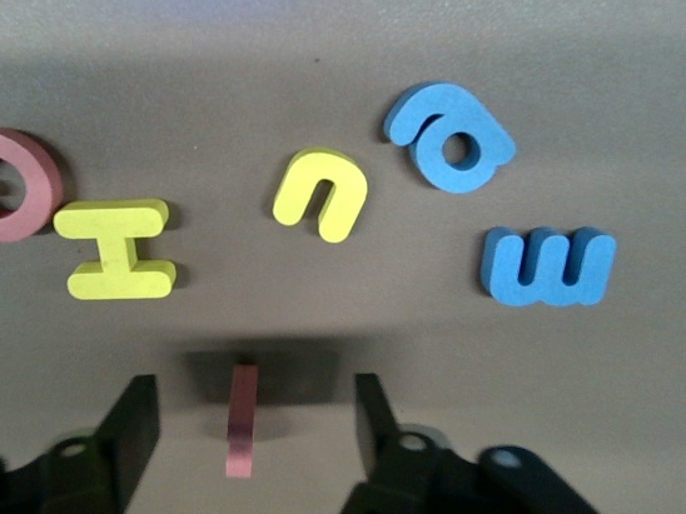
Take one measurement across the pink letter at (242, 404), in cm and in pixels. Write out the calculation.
Actual span ≈ 3.5 cm
Edges: (238, 476), (245, 363)
Span in pixels = √((245 - 238)² + (476 - 363)²) = 113 px
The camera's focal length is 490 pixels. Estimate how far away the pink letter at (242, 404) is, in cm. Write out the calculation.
Distance from the camera = focal length × actual span / span in pixels = 490 × 3.5 / 113 = 15.2 cm
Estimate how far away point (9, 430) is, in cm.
17.5
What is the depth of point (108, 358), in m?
0.164
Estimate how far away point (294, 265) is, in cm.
15.3
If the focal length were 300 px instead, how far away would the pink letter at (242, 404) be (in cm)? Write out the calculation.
Distance from the camera = focal length × actual span / span in pixels = 300 × 3.5 / 113 = 9.3 cm
